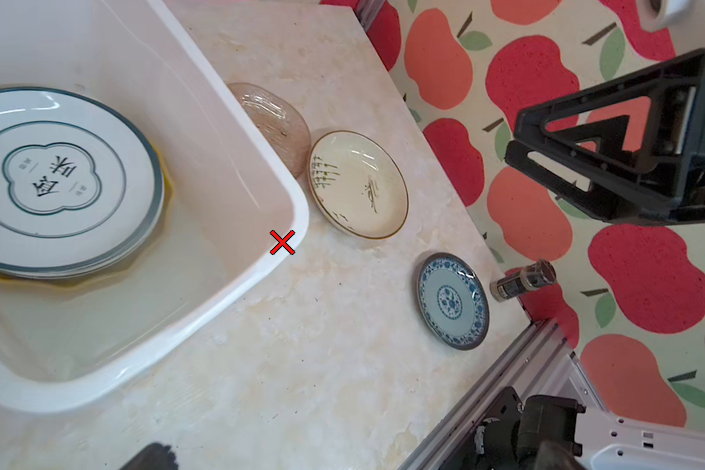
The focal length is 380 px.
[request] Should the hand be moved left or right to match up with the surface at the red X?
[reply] Left.
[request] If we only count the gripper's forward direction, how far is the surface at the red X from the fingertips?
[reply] 20.9 centimetres.
